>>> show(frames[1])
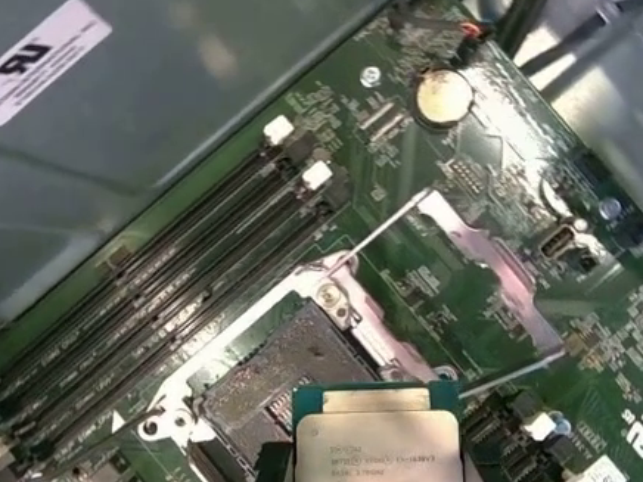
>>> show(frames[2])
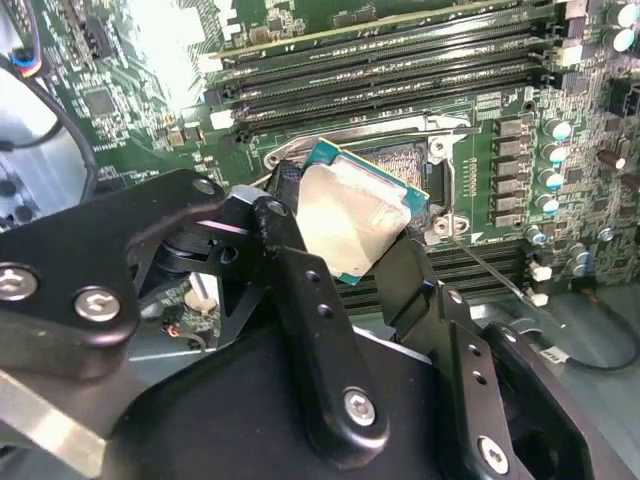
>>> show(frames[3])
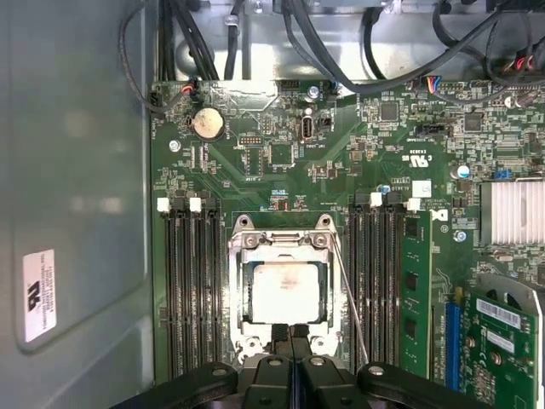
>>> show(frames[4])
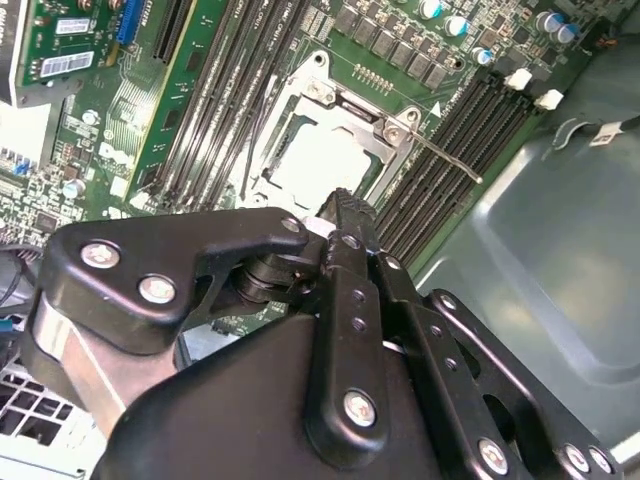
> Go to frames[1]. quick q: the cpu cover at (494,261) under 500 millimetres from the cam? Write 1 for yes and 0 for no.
1
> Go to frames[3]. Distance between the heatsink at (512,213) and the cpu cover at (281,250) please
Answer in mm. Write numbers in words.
One hundred fifty-five millimetres.
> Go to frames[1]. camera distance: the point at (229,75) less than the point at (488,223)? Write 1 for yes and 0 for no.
1
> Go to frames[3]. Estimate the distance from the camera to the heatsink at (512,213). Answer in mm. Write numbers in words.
Two hundred twenty-two millimetres.
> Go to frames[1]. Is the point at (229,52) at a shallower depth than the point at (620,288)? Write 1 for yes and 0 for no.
1
